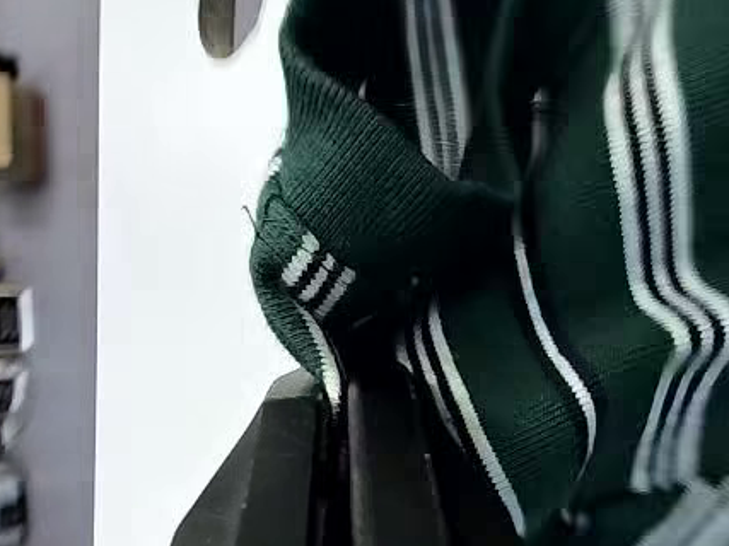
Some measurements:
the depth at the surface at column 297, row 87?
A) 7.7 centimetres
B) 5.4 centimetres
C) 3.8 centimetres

A) 7.7 centimetres

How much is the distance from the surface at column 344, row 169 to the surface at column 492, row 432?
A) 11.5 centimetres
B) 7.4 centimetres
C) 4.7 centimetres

C) 4.7 centimetres

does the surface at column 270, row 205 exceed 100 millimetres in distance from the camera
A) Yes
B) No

B) No

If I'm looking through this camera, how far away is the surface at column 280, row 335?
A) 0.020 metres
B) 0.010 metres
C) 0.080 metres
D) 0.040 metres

C) 0.080 metres

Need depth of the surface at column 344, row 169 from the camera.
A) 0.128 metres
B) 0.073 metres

B) 0.073 metres

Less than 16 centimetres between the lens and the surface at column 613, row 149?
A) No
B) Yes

B) Yes

